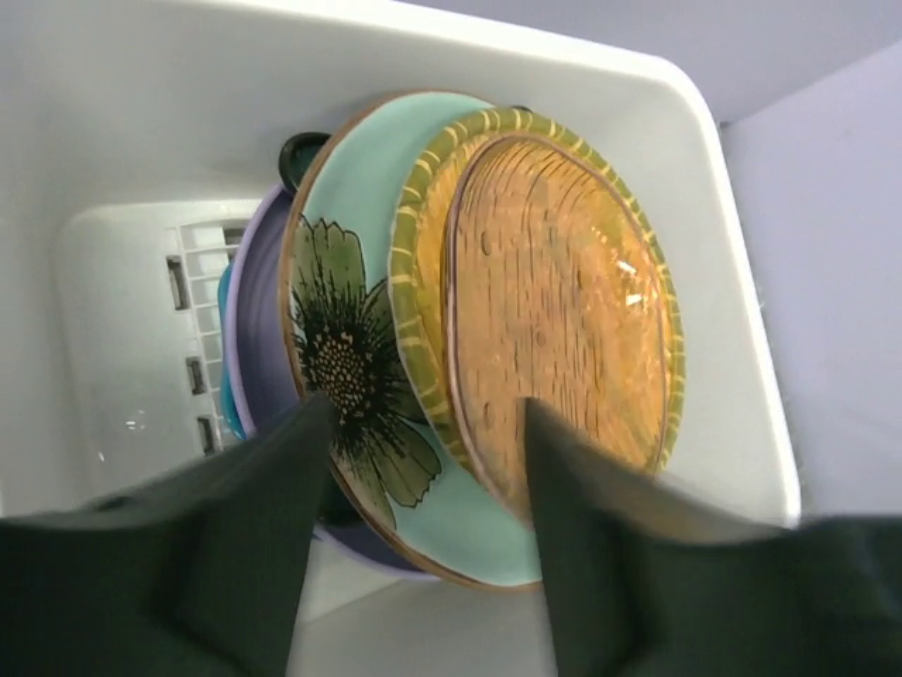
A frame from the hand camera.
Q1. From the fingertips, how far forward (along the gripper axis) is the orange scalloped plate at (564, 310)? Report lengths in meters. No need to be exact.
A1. about 0.09 m

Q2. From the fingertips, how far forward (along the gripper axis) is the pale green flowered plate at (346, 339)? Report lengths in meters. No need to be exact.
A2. about 0.04 m

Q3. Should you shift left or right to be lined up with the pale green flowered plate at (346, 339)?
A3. left

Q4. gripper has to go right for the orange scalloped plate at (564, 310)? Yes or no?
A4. yes

